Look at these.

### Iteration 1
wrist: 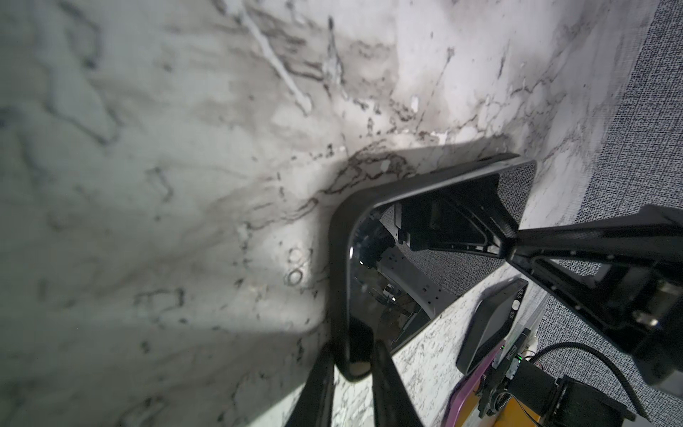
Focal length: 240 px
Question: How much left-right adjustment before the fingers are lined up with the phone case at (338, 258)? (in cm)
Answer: Left 0.3 centimeters


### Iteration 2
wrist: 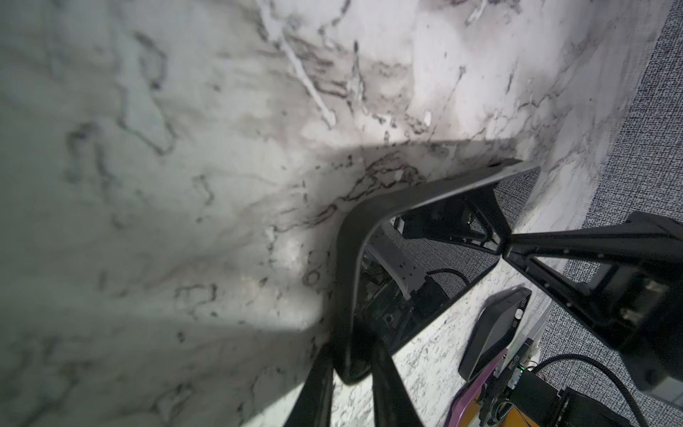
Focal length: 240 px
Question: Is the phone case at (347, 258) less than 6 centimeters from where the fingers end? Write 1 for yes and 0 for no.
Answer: 1


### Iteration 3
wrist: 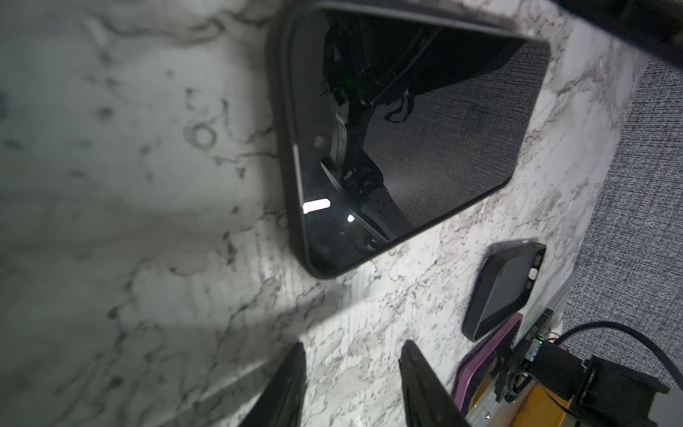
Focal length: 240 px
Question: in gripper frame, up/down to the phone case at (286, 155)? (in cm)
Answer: Up 7.2 centimeters

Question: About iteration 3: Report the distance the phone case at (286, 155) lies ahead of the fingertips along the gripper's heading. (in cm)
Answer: 0.8 centimeters

